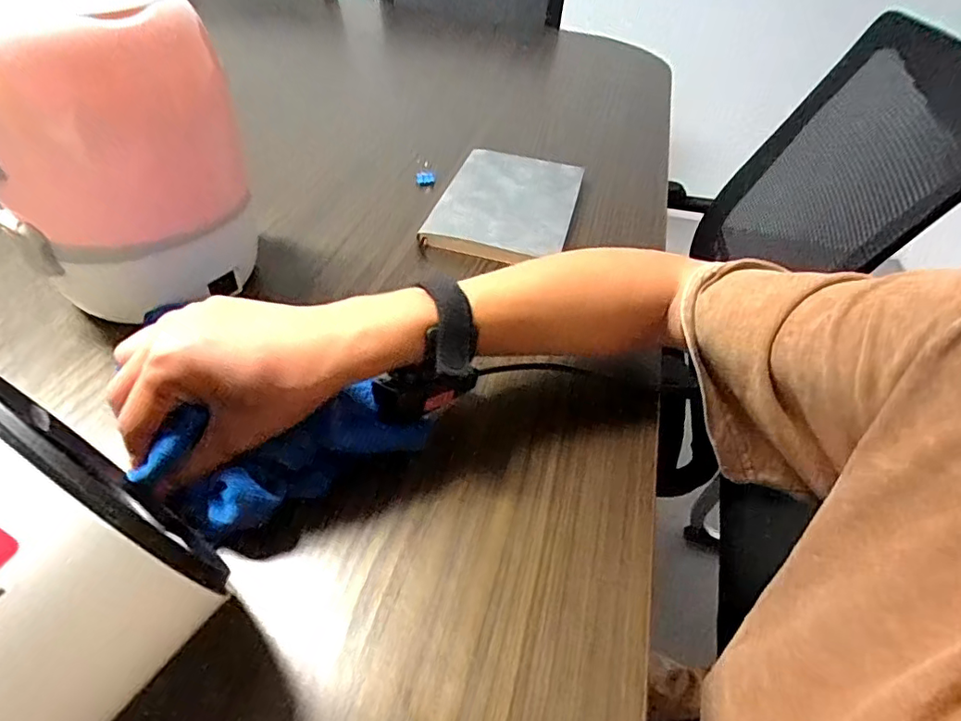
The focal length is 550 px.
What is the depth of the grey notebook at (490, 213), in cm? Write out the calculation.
Edge pixels: (439, 197), (570, 224)
True span ≈ 15.2 cm
Span in the image = √((570 - 439)² + (224 - 197)²) = 134 px
Distance from the camera = focal length · true span / span in the image = 550 · 15.2 / 134 = 62.4 cm
